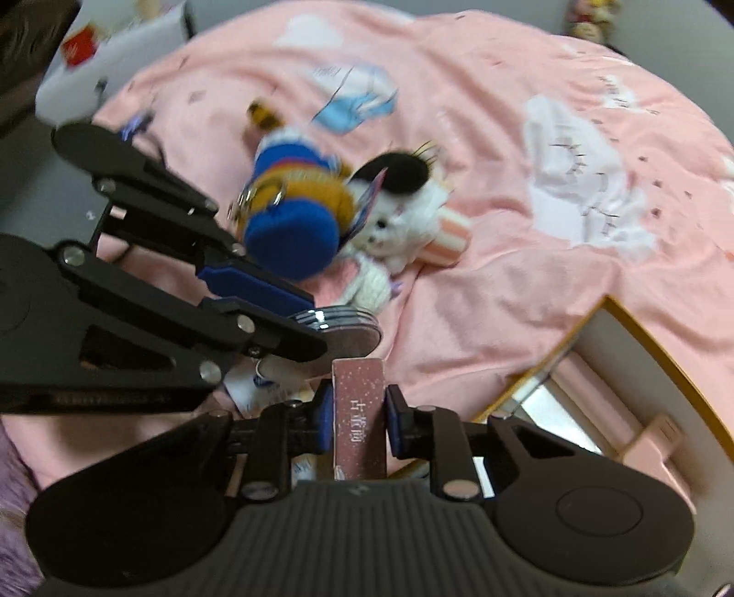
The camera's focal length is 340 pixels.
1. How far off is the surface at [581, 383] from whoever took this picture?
8.7 inches
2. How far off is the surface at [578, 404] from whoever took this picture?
8.9 inches
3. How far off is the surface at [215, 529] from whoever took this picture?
1.6 inches
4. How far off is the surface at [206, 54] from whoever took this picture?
11.7 inches
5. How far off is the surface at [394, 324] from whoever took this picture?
10.9 inches
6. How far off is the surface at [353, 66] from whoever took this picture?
11.4 inches
